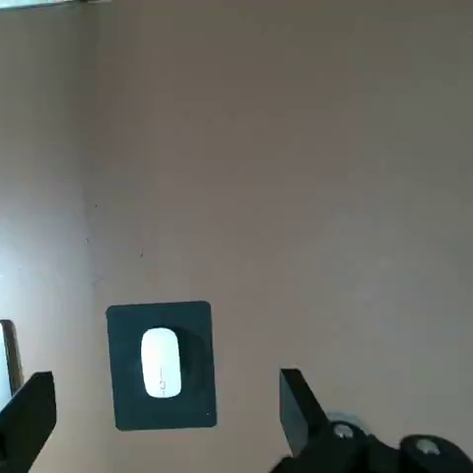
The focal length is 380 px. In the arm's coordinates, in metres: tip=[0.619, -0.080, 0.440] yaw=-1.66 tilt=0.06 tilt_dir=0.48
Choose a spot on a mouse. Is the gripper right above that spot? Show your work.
Mouse: pixel (162, 364)
Going straight down, the gripper lands at: (195, 254)
Error right in the picture ≈ -0.050 m
Error up in the picture ≈ -0.166 m
Picture right, in the arm's axes = (cos(yaw), sin(yaw)) = (cos(-1.66), sin(-1.66)) = (-0.089, -0.996)
Picture up, in the arm's axes = (-sin(yaw), cos(yaw)) = (0.996, -0.089)
Move = error right × picture right + error up × picture up = -0.050 × (-0.089, -0.996) + (-0.166) × (0.996, -0.089) = (-0.161, 0.065) m
Goal = tip + move = (0.619, -0.080) + (-0.161, 0.065) = (0.458, -0.015) m
Length of the move = √((-0.161)² + 0.065²) = 0.174 m
Lined up (within 0.02 m)? 0.174 ≥ 0.02, so no
